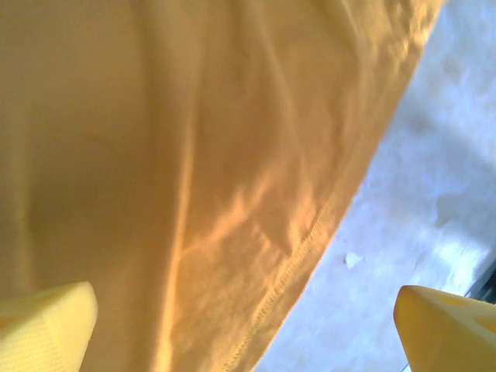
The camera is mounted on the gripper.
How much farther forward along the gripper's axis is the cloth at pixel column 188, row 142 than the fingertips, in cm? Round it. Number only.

11

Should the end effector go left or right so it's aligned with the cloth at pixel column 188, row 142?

left

